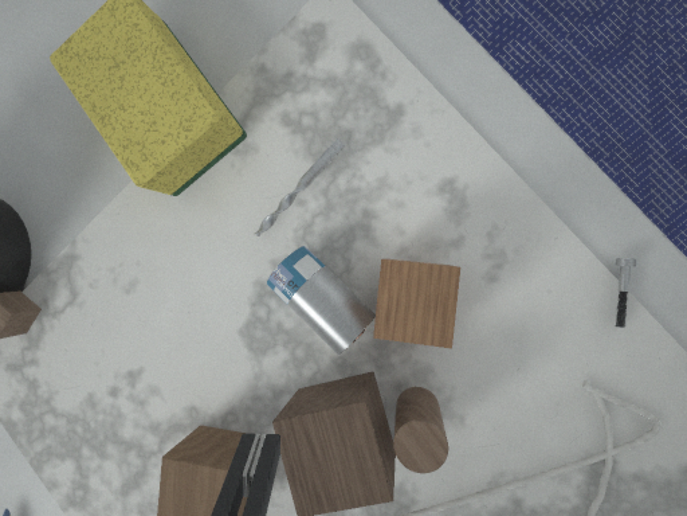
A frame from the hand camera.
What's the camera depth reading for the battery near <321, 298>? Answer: 22 cm.
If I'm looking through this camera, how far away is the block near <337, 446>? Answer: 20 cm.
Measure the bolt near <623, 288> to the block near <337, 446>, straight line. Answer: 18 cm.
